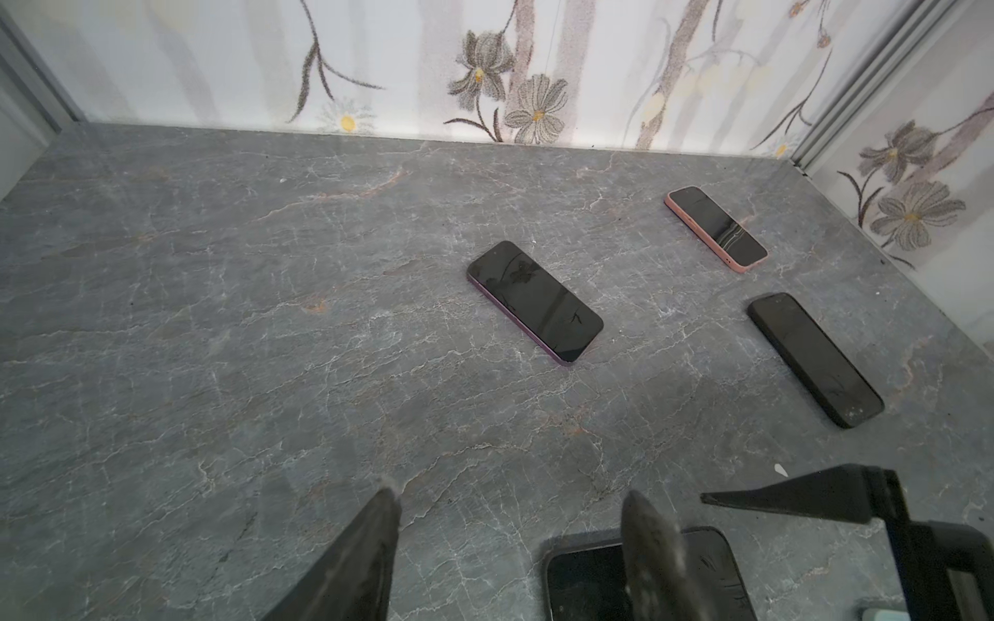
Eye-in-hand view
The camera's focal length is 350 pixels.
- Hey, is the hand aimed at the purple phone case near (471,279) to within about 0.04 m?
- no
- Sideways distance, fingertips to the black phone case near (840,421)?
- right 0.340 m
- After going 0.4 m forward, am I still short of the black phone case near (840,421)?
- no
- How far forward of the tool tip is the purple phone case near (471,279), along the tool axis?
- 0.277 m
